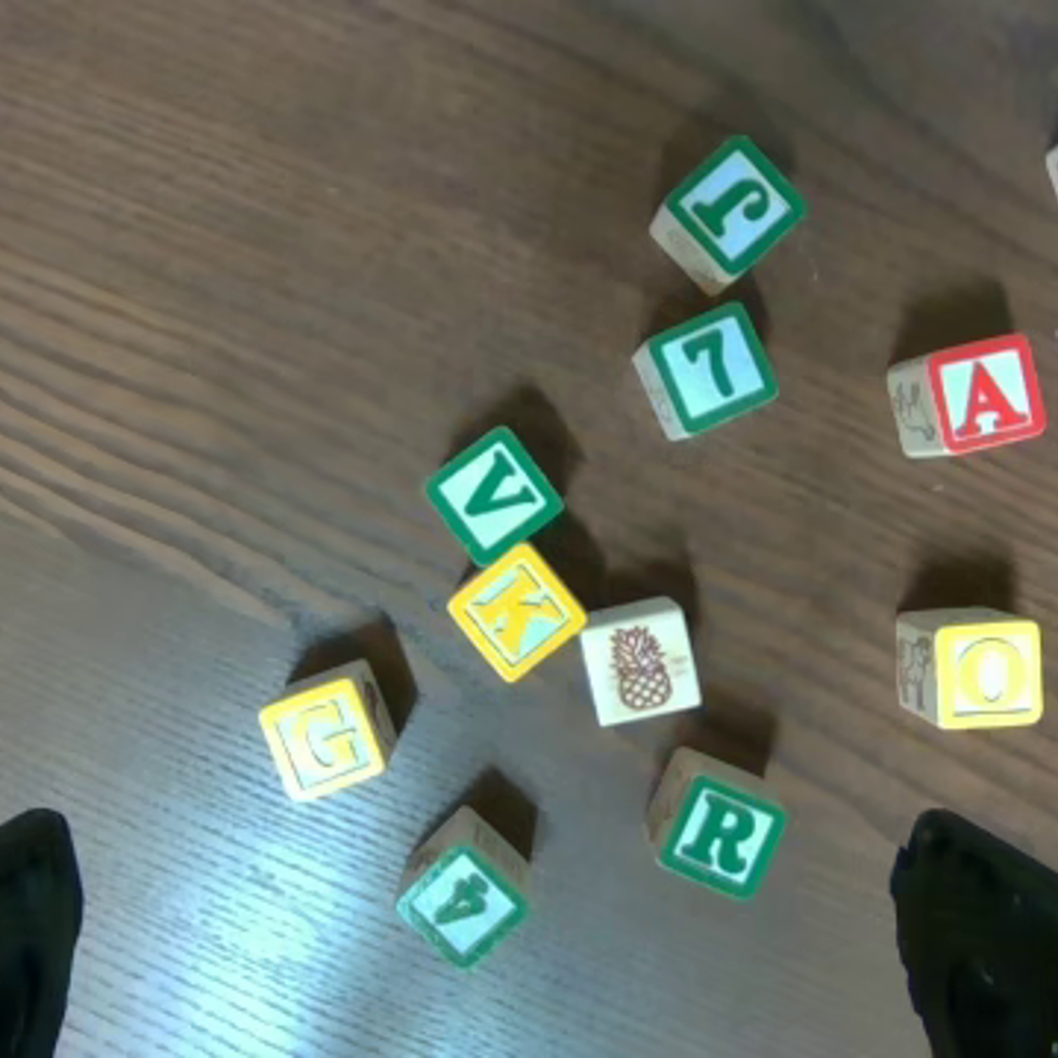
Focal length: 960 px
(1) If a sheet were pulled sideways across the picture so it covered the pineapple drawing before the red-edged cube located at (965, 392), which side would it come from, left or right?
1: left
2: right
Solution: 1: left
(2) Of the two upright gridlines in a rule-of-thirds overlay, which one, left or right, is closer to the red-edged cube located at (965, 392)?
1: left
2: right
Solution: 2: right
